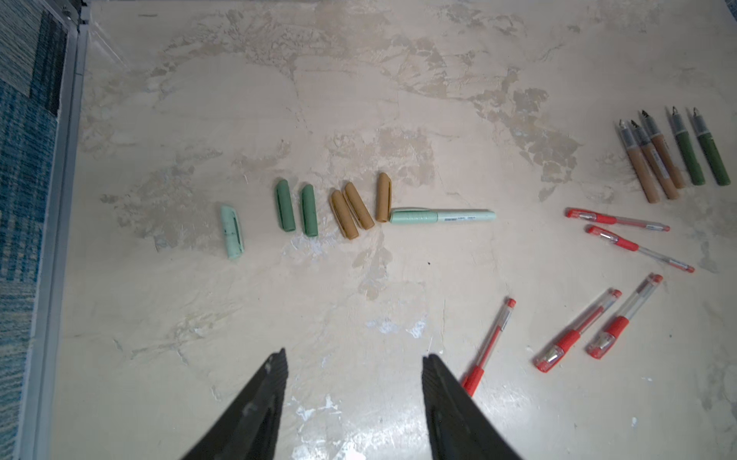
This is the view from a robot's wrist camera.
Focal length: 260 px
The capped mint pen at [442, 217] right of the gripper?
Yes.
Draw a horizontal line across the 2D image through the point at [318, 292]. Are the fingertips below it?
Yes.
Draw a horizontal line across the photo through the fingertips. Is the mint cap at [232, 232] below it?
No.
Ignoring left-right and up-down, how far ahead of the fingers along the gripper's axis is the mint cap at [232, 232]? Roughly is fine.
About 19 centimetres.
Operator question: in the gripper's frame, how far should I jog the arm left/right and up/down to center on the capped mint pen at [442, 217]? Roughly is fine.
Shift 11 centimetres right and 5 centimetres down.
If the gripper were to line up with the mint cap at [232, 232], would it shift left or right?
Left.
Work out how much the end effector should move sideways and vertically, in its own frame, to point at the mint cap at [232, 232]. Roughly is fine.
Move the gripper 13 centimetres left and 5 centimetres down.
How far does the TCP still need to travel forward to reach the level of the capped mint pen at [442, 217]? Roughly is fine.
Looks like 22 centimetres.
